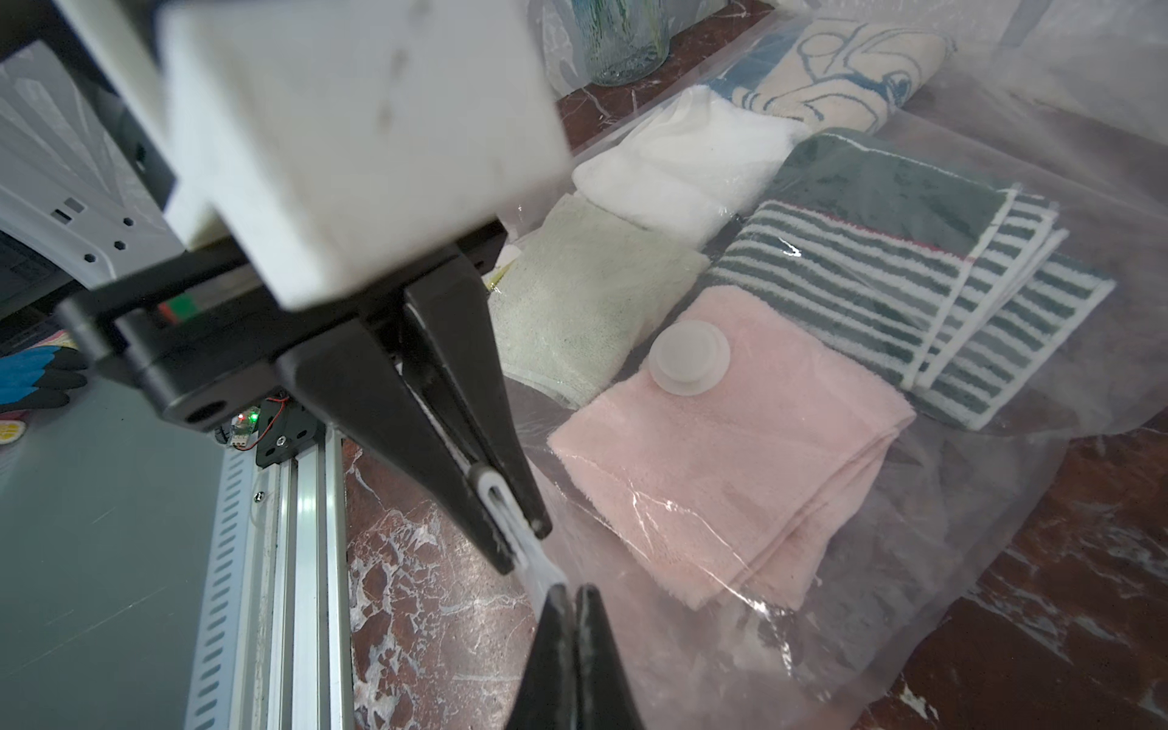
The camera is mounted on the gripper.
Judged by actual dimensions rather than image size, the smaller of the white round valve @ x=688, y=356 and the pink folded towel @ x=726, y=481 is the white round valve.
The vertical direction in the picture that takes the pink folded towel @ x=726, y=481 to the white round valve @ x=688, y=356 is up.
